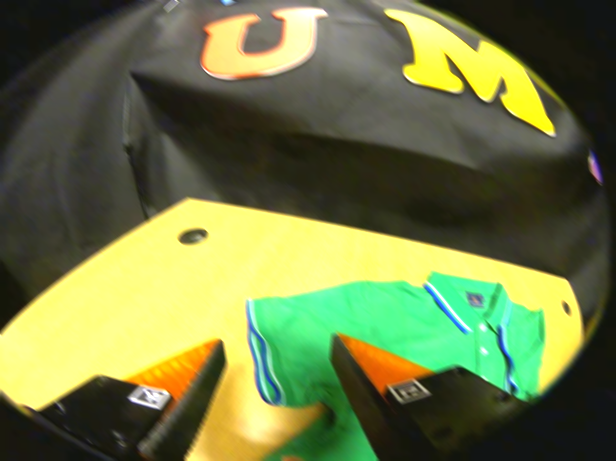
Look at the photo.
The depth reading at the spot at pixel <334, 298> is 25 centimetres.
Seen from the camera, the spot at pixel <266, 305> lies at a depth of 22 centimetres.
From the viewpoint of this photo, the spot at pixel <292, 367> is 16 centimetres away.
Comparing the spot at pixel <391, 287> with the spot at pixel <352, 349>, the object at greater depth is the spot at pixel <391, 287>.
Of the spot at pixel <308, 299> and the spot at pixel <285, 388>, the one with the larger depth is the spot at pixel <308, 299>.
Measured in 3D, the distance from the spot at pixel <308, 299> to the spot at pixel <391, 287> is 12 centimetres.
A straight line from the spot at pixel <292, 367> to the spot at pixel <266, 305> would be 9 centimetres long.
